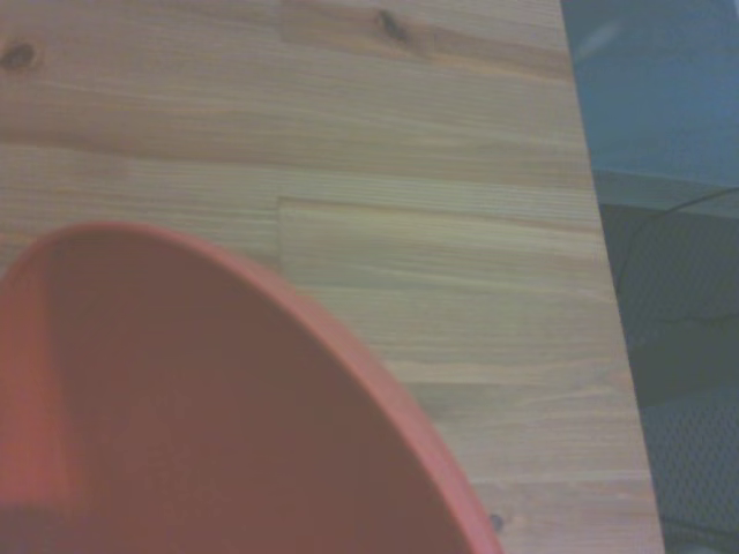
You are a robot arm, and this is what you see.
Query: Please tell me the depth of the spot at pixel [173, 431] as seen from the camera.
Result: Roughly 215 millimetres.
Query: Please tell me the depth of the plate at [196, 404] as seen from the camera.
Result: Roughly 207 millimetres.
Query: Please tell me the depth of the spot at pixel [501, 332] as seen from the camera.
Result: Roughly 352 millimetres.
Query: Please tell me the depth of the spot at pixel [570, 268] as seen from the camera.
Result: Roughly 378 millimetres.
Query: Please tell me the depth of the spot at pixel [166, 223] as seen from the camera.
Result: Roughly 323 millimetres.
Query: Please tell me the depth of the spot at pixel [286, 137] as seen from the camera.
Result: Roughly 357 millimetres.
